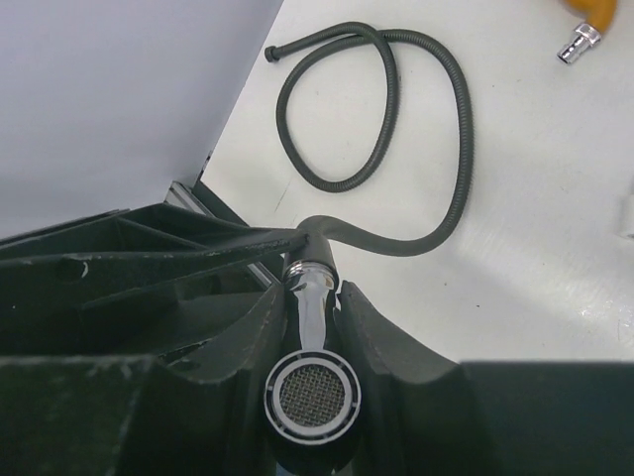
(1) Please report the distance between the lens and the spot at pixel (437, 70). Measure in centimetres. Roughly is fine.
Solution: Roughly 43 cm from the viewpoint.
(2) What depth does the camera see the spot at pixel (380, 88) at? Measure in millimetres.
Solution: I'd say 471 mm.
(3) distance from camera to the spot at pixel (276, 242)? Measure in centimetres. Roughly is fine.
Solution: The depth is 15 cm.
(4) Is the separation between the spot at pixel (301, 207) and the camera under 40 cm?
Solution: no
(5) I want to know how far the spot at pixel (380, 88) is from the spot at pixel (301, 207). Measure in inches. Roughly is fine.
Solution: Estimated: 7 in.
